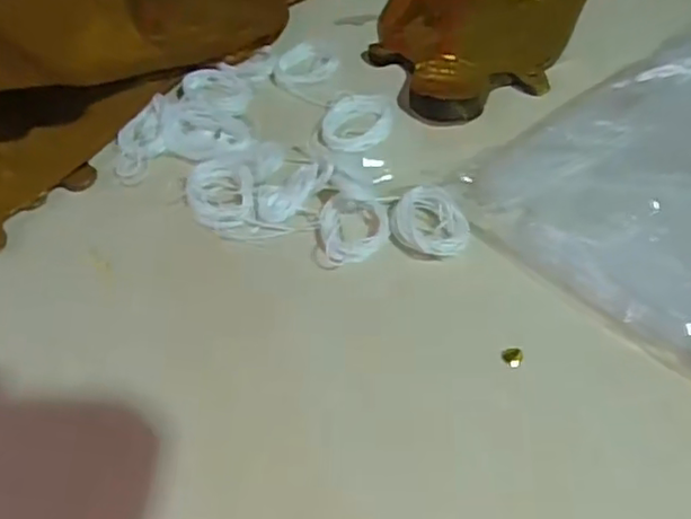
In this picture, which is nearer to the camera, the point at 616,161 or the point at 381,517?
the point at 381,517

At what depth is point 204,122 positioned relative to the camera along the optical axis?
0.382 meters

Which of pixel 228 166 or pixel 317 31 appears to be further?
pixel 317 31

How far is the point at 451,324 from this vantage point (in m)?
0.307

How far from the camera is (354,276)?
32.5 centimetres

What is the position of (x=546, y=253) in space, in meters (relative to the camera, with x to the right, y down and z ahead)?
(0.092, -0.003, 0.321)

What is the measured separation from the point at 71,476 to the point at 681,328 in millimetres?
248

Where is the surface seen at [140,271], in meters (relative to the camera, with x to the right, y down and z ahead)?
(-0.096, 0.006, 0.328)

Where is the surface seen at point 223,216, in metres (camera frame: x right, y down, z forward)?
(-0.059, -0.021, 0.340)

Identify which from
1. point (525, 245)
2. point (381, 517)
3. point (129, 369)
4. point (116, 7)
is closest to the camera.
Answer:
point (381, 517)

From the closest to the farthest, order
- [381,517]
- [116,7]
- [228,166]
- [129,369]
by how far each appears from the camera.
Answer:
[381,517] → [129,369] → [228,166] → [116,7]

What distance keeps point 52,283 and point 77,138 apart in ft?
0.360

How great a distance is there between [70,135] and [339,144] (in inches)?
6.05

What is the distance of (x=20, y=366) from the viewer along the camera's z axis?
0.294 metres

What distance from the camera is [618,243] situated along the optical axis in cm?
31.6

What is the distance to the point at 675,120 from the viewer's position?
1.120ft

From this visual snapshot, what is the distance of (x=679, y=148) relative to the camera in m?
0.331

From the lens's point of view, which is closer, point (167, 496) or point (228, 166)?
point (167, 496)

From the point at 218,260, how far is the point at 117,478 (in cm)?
11.1

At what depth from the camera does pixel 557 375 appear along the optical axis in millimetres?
290

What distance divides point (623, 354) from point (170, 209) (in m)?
0.223

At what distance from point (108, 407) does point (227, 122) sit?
171 millimetres

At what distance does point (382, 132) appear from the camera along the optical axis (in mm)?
380
